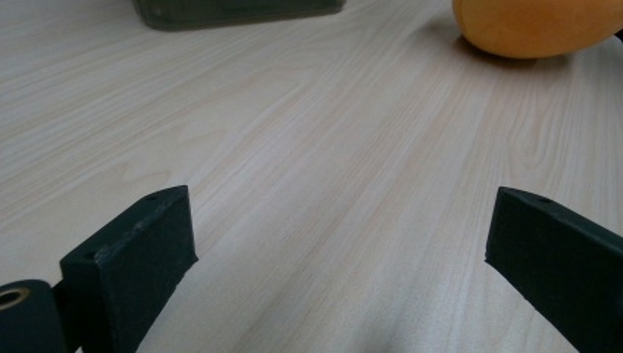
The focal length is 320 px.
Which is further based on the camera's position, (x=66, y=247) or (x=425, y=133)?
(x=425, y=133)

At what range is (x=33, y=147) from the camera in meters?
0.168

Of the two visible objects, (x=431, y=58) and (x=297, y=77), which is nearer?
(x=297, y=77)

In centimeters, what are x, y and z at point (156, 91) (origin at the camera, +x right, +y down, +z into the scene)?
(-10.2, -5.6, 20.9)

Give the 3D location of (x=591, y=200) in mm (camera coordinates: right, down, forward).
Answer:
(166, 14, 188)

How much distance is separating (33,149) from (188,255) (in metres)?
0.142

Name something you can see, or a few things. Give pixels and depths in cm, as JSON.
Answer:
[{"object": "orange plush toy", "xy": [535, 25], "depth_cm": 24.4}]

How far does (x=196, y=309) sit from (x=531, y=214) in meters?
0.117

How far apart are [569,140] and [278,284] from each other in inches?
8.96

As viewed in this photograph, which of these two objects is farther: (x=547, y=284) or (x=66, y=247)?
(x=66, y=247)

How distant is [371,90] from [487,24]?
0.118m

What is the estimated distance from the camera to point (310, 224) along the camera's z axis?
0.511ft

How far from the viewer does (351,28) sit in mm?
302

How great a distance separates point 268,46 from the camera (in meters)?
0.263

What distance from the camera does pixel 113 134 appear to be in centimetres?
18.0

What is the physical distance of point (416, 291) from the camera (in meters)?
0.139

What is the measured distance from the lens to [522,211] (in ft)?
0.227

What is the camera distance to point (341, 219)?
16.0 cm
